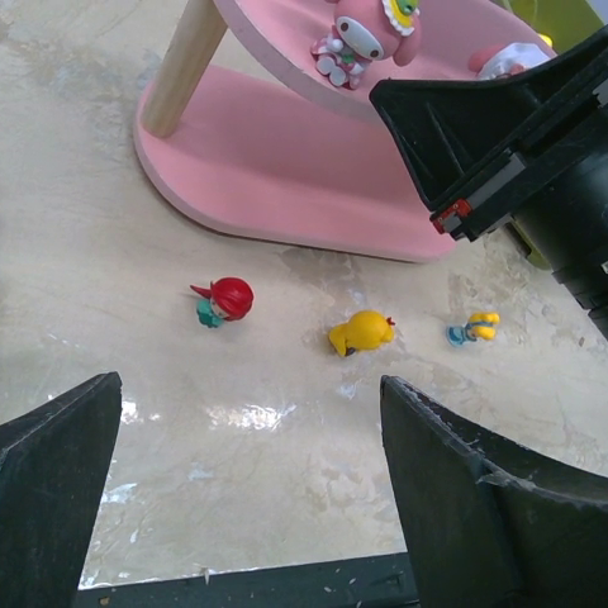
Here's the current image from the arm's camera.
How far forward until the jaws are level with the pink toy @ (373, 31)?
Roughly 191 millimetres.
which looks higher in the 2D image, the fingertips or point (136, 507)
In the 2D image, the fingertips appear higher than point (136, 507).
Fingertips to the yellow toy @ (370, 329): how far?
293 millimetres from the fingertips.
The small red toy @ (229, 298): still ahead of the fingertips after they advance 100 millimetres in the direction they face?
yes
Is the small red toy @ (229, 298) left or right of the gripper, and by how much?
Probably 25 millimetres to the left.
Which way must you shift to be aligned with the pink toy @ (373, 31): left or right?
It's right for the pink toy @ (373, 31).
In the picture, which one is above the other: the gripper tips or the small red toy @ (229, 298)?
In the picture, the small red toy @ (229, 298) is above the gripper tips.
